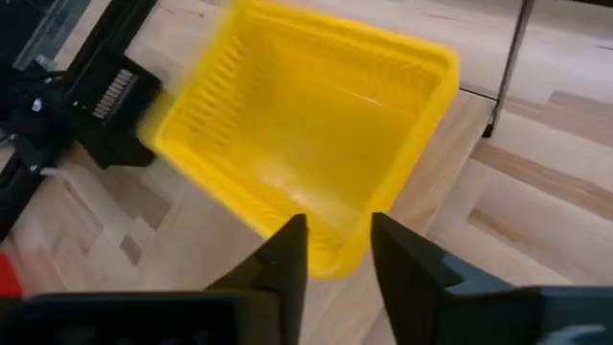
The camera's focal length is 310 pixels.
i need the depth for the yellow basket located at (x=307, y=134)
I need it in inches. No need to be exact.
About 9 in

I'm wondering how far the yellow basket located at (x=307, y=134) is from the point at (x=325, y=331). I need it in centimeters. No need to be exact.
About 13 cm

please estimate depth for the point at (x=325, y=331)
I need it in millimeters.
About 197 mm

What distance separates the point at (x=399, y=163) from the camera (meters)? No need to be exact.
About 0.13 m

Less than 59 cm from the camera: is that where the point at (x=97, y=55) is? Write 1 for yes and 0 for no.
1

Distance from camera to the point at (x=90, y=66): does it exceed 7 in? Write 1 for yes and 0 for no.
1

